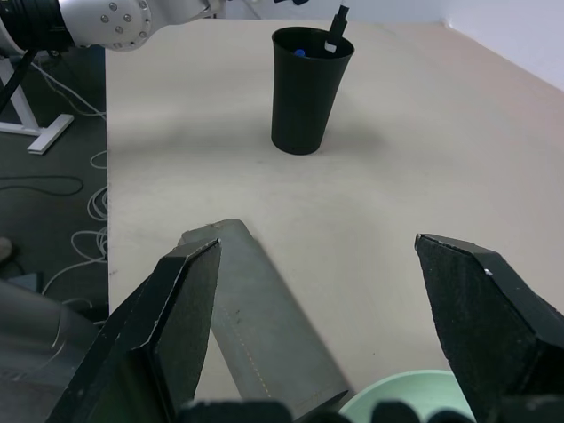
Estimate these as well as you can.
### Between the point at (528,364) and the point at (145,15), which is at greater depth?
The point at (145,15)

### How far into the scene is the point at (119,217), counting from the camera?
Roughly 12.2 inches

### Depth of the point at (185,327) from the viewer?
Roughly 2.8 inches

### For my depth test, please say which of the point at (192,395) and the point at (62,186) is the farther object.
The point at (62,186)

### what is distance of the point at (276,227) to the camera
Roughly 12.8 inches

